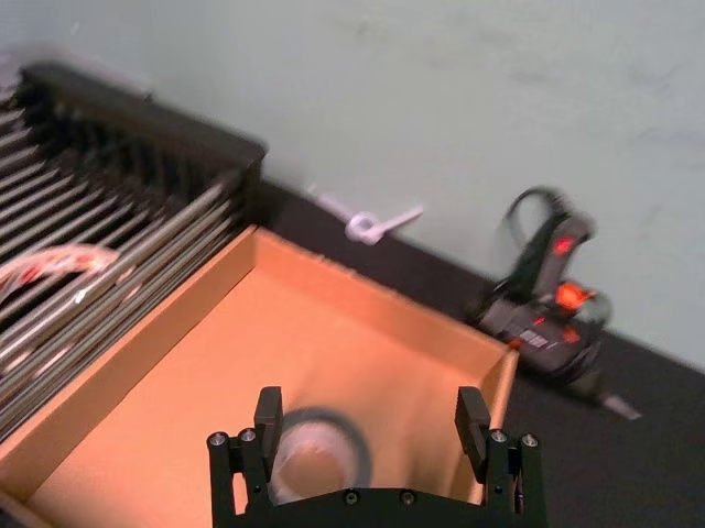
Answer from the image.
(1) i need the depth for the roll near <317, 450>
[m]
Solution: About 0.248 m from the camera.
(2) Give the depth of the surface at <461, 39> relative to the camera. [m]
Solution: Approximately 0.275 m.
(3) Does the surface at <97, 358> sit beyond the 0.3 m mark from the camera?
Solution: no
(4) What's the camera depth reading for the surface at <234, 73>? [m]
Solution: Around 0.380 m.
(5) How far is the surface at <275, 166> from me, looking through this camera? [m]
Solution: Around 0.419 m.
(6) Distance, the roll near <317, 450> to the surface at <494, 274>? [m]
Solution: Best guess: 0.212 m.
(7) distance from camera to the surface at <494, 274>? [m]
Solution: I'd say 0.371 m.
